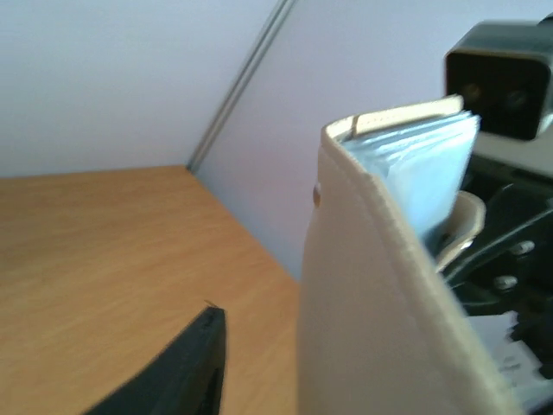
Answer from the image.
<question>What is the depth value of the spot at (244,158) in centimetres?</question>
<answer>Approx. 92.8cm</answer>
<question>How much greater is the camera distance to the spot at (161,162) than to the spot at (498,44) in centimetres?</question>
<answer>Approx. 76.4cm</answer>
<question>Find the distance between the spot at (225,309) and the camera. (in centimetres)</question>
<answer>Approx. 65.0cm</answer>
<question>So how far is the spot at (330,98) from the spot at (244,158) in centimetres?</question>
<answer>Approx. 28.2cm</answer>
